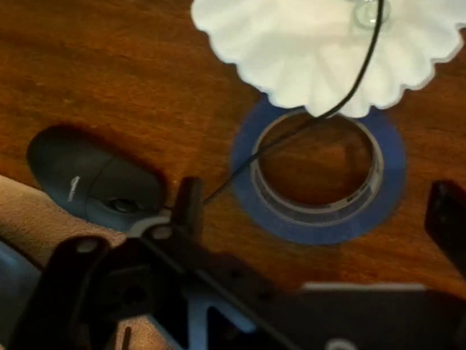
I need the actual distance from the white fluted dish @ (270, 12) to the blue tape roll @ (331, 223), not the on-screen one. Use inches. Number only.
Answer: 5.5
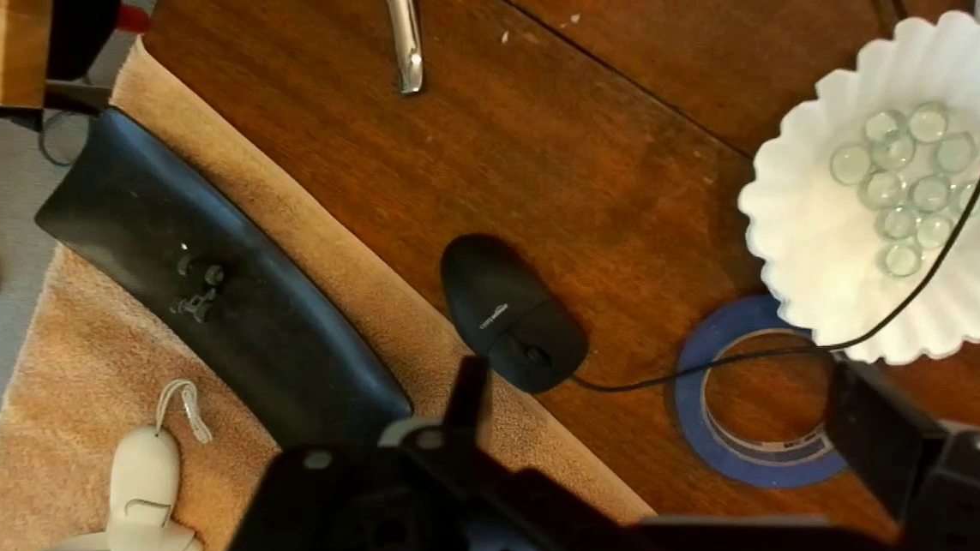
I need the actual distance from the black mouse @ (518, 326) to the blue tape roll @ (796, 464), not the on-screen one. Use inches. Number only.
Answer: 6.9
